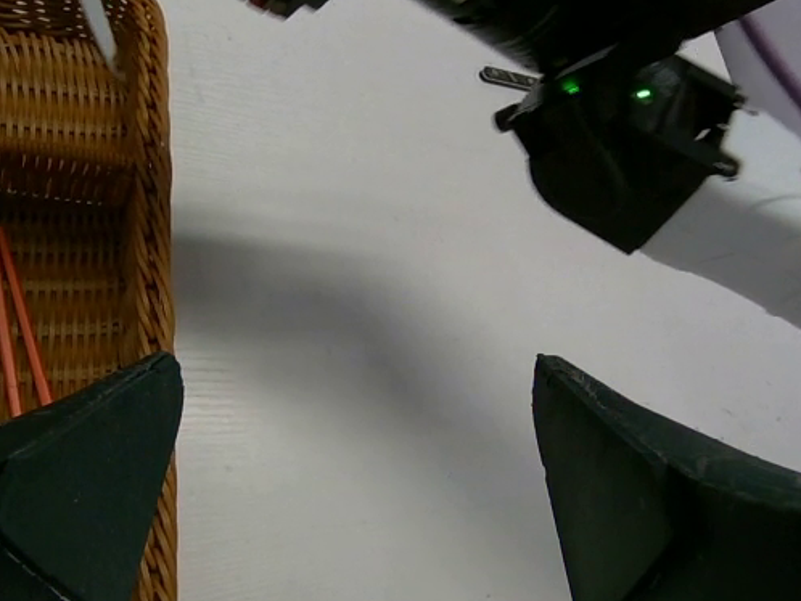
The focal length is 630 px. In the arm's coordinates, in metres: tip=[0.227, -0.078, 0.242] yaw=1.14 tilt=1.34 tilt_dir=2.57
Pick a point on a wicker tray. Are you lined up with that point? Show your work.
Wicker tray: at (0, 105)
Spot straight below the gripper: (147, 483)
Offset right in the picture ≈ -0.113 m
Offset up in the picture ≈ 0.197 m
Picture right, in the arm's axes = (cos(yaw), sin(yaw)) = (cos(1.14), sin(1.14)) = (0.418, 0.909)
Picture up, in the arm's axes = (-sin(yaw), cos(yaw)) = (-0.909, 0.418)
Move = offset right · picture right + offset up · picture up = -0.113 · (0.418, 0.909) + 0.197 · (-0.909, 0.418) = (-0.226, -0.020) m
Goal = tip + move = (0.227, -0.078) + (-0.226, -0.020) = (0.001, -0.098) m
Length of the move = √((-0.226)² + (-0.020)²) = 0.227 m
Lined up (within 0.02 m)? 0.227 ≥ 0.02, so no
